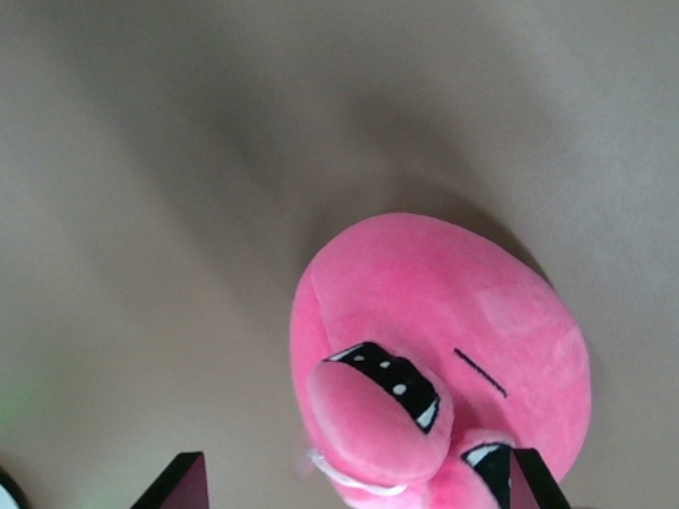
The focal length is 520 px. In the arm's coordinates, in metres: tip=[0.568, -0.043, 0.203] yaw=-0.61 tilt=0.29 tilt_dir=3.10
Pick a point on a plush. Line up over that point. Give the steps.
Plush: at (439, 356)
Where the gripper would land: (379, 417)
Gap right in the image ~ 0.013 m
Gap up in the image ~ -0.001 m
Image right, in the arm's axes = (cos(yaw), sin(yaw)) = (cos(-0.61), sin(-0.61)) = (0.820, -0.573)
Image up, in the arm's axes = (-sin(yaw), cos(yaw)) = (0.573, 0.820)
Move = gap right * image right + gap up * image up = 0.013 * (0.820, -0.573) + (-0.001) * (0.573, 0.820) = (0.010, -0.008) m
Goal = tip + move = (0.568, -0.043) + (0.010, -0.008) = (0.578, -0.051) m
Distance to move = sqrt(0.010**2 + (-0.008)**2) = 0.013 m
Lined up before moving (within 0.02 m)? 0.013 < 0.02, so yes
